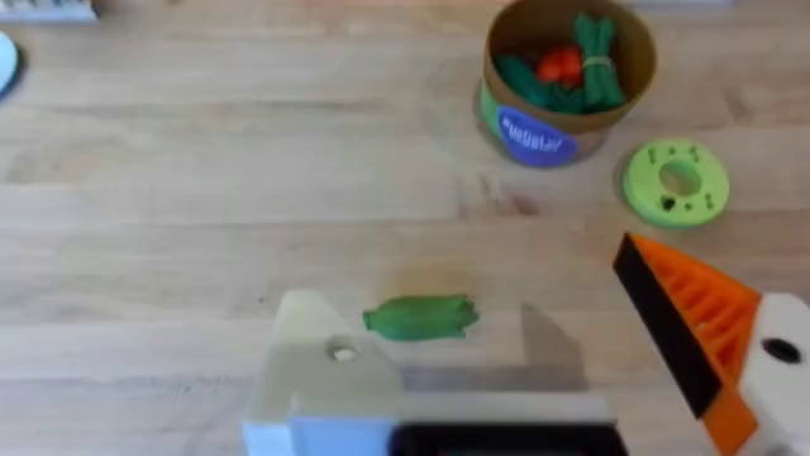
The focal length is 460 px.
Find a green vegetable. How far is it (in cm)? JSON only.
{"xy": [420, 318], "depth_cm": 36.5}
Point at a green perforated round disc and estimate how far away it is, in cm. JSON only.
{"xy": [677, 184], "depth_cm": 43.1}
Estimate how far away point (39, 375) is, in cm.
38.7
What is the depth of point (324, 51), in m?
0.499
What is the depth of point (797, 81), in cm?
47.5
